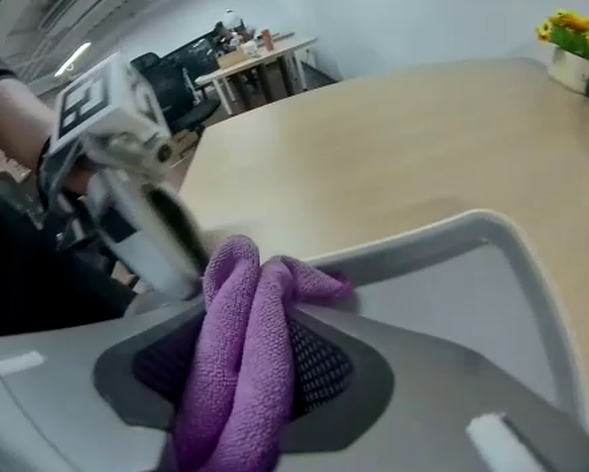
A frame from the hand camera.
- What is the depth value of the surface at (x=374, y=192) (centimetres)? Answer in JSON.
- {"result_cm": 17.9}
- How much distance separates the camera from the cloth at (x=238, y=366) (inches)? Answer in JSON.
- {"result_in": 3.2}
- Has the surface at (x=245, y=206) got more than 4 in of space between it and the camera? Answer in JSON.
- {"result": true}
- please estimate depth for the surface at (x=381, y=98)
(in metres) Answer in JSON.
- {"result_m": 0.275}
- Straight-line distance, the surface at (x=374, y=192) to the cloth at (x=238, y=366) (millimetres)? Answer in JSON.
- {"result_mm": 166}
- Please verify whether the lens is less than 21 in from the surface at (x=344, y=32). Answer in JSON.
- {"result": false}
